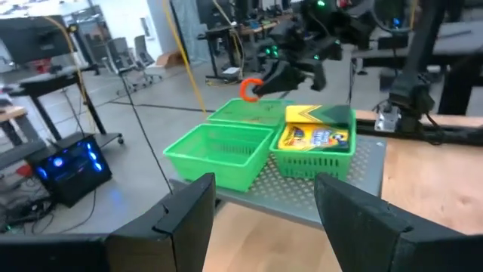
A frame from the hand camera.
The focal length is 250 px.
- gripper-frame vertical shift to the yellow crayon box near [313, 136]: down 6.9 cm
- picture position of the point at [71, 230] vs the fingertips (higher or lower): lower
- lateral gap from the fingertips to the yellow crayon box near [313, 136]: right 9.6 cm
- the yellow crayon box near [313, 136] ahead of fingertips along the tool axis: 25.7 cm
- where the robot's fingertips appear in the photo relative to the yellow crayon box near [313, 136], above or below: below
